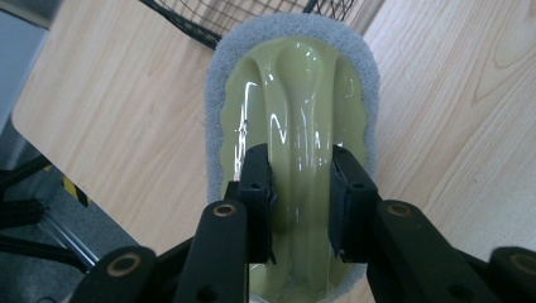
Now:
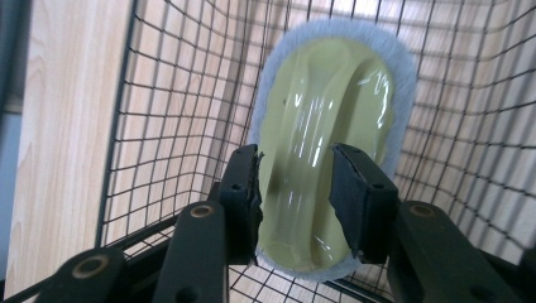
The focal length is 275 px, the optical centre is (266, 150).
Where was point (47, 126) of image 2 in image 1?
out of view
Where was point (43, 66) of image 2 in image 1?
out of view
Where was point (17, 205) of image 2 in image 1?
[54, 26]
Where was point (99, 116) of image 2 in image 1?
out of view
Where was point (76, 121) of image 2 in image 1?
out of view
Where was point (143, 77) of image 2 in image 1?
out of view
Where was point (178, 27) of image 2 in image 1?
out of view
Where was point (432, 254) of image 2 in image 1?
on the gripper
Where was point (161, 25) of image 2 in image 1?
out of view
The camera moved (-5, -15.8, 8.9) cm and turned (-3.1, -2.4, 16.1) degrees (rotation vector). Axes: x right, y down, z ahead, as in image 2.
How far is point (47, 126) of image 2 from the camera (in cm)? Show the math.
Same point in image 1: out of view, so can't triangulate
Depth by eye ≈ 25.1 cm
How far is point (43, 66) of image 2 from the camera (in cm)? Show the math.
Same point in image 1: out of view, so can't triangulate
Depth by eye ≈ 24.6 cm
